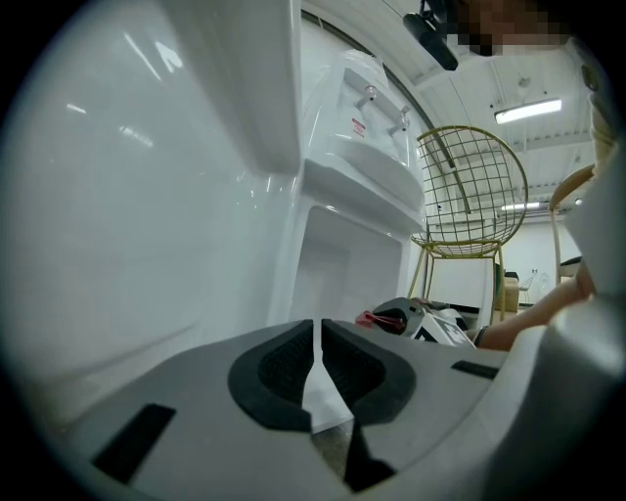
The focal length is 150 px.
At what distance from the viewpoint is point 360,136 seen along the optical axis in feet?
0.792

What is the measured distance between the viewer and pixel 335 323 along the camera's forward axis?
0.319 ft

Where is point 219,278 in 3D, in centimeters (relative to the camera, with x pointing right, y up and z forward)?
(-6.8, -2.1, 9.3)

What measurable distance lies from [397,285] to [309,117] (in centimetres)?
34.1

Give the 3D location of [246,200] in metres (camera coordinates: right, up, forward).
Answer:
(-0.056, 0.040, 0.112)

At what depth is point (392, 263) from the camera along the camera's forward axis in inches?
12.24

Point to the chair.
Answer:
(469, 190)

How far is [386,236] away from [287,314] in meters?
0.232

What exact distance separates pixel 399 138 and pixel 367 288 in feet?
1.383

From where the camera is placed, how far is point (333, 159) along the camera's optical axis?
16.4 centimetres

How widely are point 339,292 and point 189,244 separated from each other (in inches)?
15.41

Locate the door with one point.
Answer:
[127,197]

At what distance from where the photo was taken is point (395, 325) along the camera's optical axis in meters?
0.236

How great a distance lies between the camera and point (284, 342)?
0.073 m

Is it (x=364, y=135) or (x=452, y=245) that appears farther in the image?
(x=452, y=245)

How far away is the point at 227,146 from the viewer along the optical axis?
7.5 centimetres

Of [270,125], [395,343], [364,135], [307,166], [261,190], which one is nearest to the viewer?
[395,343]

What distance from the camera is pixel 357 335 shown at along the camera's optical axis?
8.1cm

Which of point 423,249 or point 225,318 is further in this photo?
point 423,249
